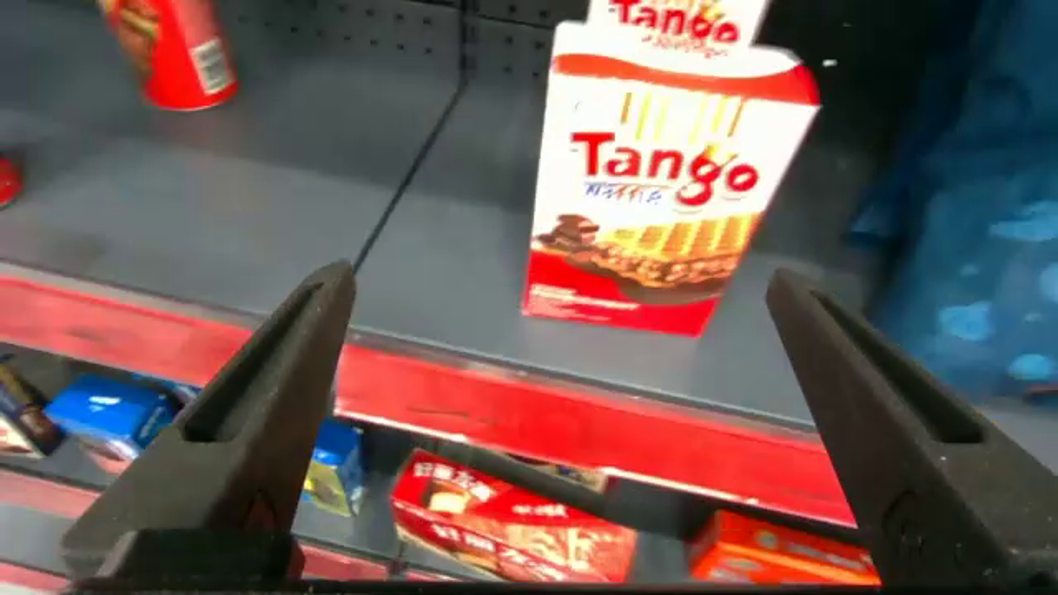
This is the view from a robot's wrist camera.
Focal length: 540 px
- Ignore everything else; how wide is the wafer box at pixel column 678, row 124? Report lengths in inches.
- about 4.0 in
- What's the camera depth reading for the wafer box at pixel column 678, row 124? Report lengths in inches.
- about 8.4 in
